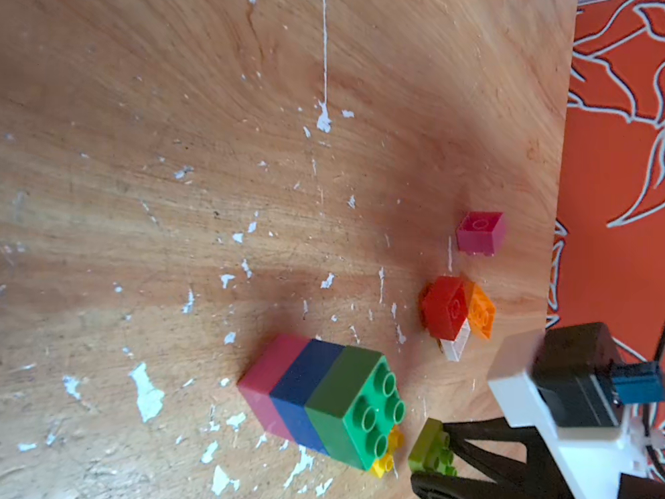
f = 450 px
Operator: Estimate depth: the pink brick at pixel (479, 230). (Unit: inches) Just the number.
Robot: 14.0
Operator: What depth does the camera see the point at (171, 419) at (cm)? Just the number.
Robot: 17.1
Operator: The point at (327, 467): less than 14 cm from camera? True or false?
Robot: False
